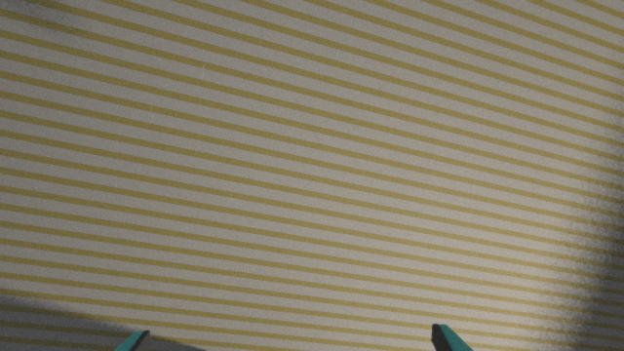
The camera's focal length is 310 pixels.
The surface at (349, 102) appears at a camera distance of 22 centimetres.
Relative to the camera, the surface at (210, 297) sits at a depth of 23 centimetres.
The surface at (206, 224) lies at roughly 22 centimetres from the camera.
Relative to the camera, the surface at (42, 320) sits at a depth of 21 centimetres.
